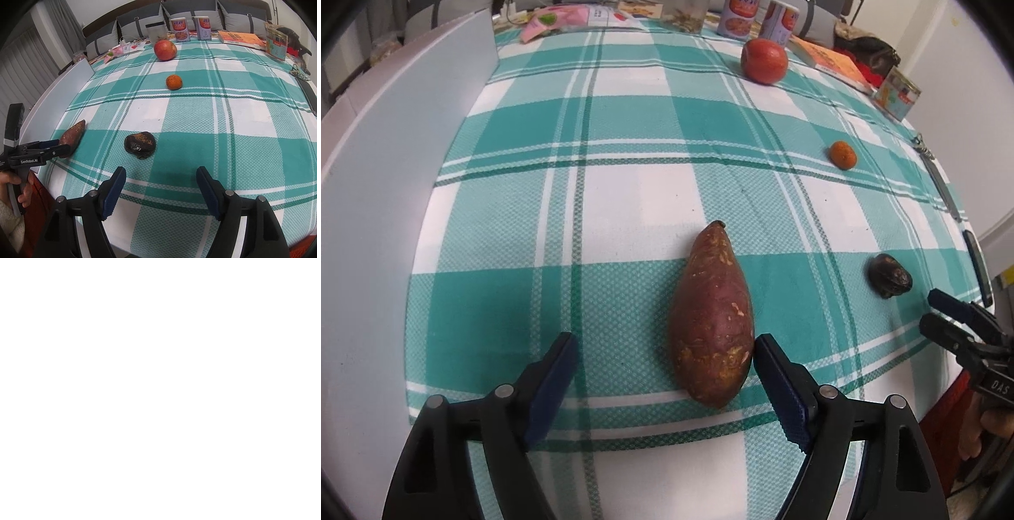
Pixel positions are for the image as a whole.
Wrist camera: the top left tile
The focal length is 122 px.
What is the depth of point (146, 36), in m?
0.990
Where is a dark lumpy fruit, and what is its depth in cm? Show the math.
Pixel: (139, 144)
Edges: (125, 149), (155, 143)
Size in the image = √((155 - 125)² + (149 - 143)²) = 31 px
Actual size ≈ 4.0 cm
Depth = focal length · actual size / size in the image = 122 · 4.0 / 31 = 15.7 cm
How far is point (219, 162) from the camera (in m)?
0.128
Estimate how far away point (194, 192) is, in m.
0.118
